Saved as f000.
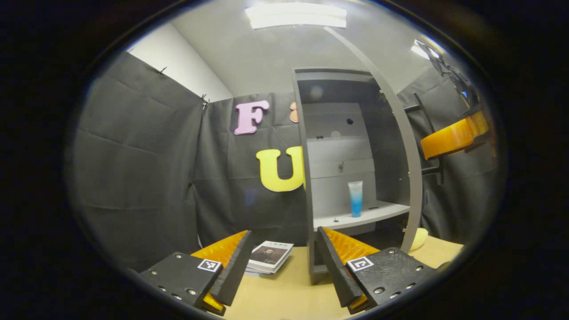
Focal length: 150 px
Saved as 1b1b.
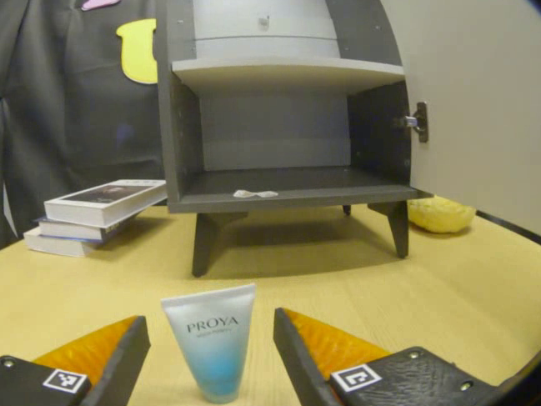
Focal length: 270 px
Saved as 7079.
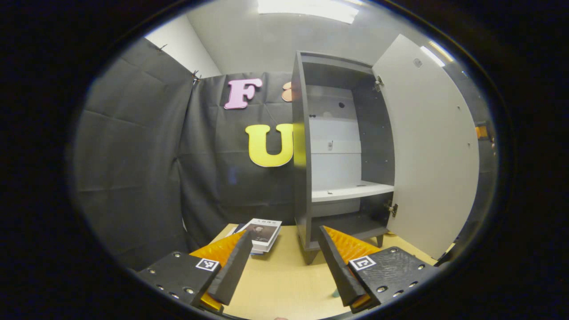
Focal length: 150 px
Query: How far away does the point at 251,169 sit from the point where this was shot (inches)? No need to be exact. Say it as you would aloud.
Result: Thirty-seven inches
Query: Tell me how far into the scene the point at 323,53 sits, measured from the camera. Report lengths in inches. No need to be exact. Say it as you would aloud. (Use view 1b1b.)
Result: Twenty-three inches
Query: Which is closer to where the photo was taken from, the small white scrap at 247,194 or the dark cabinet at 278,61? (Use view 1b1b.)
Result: The dark cabinet
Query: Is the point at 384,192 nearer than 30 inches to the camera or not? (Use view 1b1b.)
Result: Yes
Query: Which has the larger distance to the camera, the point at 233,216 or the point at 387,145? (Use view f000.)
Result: The point at 233,216
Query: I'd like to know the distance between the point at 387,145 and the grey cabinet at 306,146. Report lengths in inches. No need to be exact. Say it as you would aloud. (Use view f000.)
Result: Sixteen inches
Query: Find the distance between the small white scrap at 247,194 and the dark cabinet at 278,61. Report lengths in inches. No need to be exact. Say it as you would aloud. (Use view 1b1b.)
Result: Eight inches
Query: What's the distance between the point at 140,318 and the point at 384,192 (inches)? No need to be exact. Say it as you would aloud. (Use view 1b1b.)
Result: Fourteen inches
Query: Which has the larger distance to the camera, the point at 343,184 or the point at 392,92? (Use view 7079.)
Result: The point at 343,184
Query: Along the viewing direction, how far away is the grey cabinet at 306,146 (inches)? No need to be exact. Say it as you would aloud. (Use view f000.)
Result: Sixteen inches
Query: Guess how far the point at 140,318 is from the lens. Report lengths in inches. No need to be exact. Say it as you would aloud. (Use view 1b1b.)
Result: Five inches
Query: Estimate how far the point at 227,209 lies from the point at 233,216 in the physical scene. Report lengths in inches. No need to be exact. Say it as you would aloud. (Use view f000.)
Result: Three inches
